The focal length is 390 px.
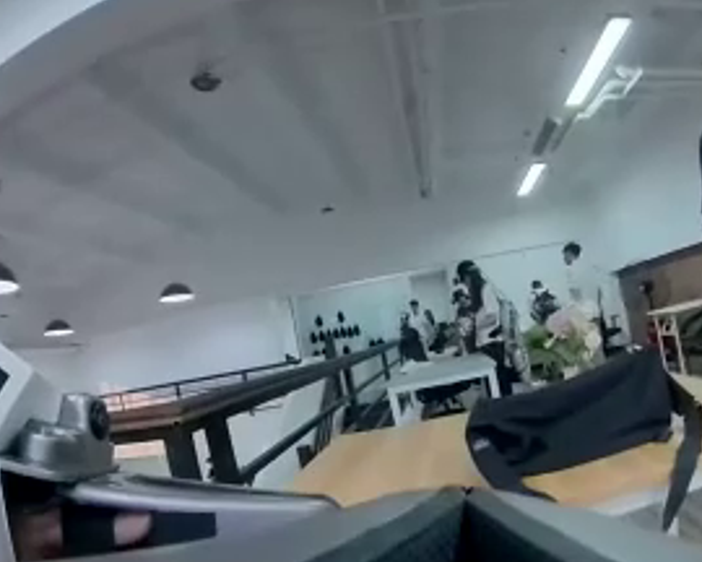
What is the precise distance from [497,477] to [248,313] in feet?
19.825

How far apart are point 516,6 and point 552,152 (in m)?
1.974

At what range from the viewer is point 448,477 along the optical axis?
0.727 meters

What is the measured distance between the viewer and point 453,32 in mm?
3009

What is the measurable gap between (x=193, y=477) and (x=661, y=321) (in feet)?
15.849

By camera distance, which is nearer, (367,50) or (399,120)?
(367,50)

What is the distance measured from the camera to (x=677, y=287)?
3.677 metres

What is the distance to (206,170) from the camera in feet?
16.451

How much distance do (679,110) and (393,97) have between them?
10.335 feet

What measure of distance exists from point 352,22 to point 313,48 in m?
0.491

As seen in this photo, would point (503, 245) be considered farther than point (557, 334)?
Yes

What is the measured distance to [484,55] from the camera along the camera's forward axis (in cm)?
327.0

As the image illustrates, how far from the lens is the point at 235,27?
2.944 metres

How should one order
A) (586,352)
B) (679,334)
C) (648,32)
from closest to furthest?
(586,352)
(648,32)
(679,334)

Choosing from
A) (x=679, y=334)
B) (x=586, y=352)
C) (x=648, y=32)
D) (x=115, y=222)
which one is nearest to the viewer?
(x=586, y=352)

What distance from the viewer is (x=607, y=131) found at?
4.033 meters

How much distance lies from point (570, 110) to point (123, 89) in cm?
420.6

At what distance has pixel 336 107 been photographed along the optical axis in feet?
13.485

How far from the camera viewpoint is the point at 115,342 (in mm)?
6335

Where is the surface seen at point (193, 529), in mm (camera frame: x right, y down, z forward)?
(-58, 83, 124)

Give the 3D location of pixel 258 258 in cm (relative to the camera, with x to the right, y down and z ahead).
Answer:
(-149.6, -35.7, 652.4)

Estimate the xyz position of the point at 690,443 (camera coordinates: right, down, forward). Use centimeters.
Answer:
(57.0, 28.8, 47.7)

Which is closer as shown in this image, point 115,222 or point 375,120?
point 375,120
